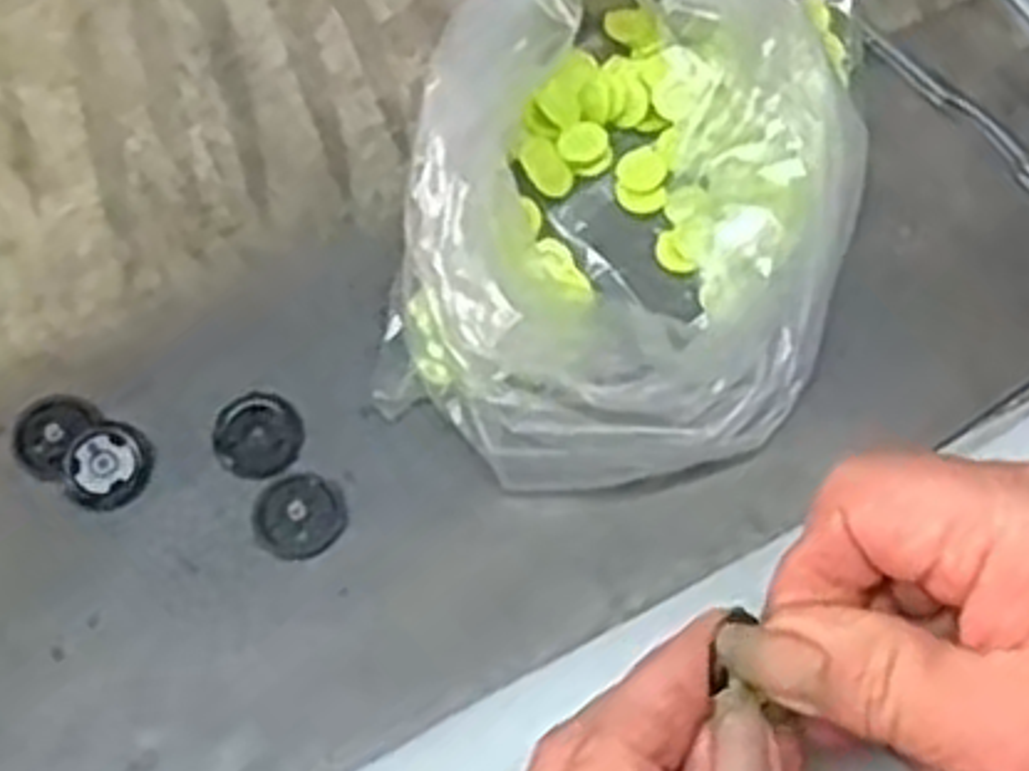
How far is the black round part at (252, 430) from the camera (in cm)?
36.3
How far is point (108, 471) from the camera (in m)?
0.356
